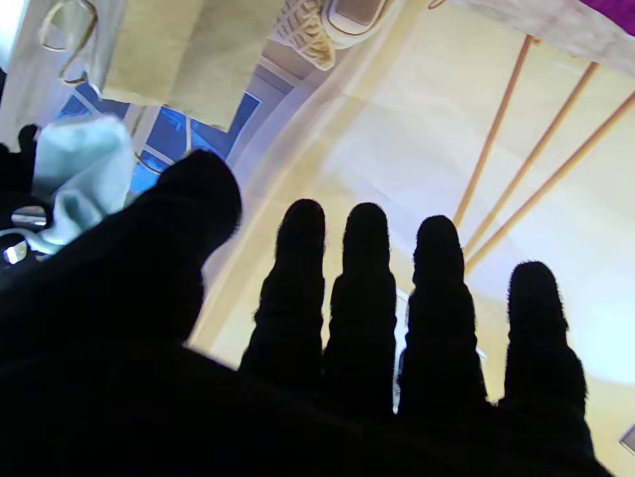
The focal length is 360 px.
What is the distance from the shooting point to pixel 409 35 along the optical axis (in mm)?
590

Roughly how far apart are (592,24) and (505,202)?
240 millimetres

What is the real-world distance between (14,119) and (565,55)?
110.2 cm

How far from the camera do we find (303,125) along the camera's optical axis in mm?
639

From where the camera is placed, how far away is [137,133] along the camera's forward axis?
74.7cm

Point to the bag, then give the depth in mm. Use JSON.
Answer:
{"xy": [184, 53], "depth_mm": 276}

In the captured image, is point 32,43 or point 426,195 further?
point 32,43

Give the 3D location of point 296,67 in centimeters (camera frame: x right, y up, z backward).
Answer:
(-3.7, 30.6, -65.0)

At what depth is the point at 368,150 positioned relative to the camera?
23.98 inches

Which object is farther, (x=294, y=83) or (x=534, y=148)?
(x=294, y=83)

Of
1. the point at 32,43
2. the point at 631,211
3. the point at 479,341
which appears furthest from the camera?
the point at 32,43

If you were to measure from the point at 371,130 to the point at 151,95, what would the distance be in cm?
40.1

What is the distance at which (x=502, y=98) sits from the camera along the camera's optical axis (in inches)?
20.62

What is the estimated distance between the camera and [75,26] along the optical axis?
0.283 metres

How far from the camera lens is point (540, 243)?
49.8 centimetres

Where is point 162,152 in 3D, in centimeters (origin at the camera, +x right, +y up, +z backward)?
(-30.3, 16.9, -73.2)

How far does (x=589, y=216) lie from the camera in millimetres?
463

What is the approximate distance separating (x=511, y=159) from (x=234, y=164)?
469mm
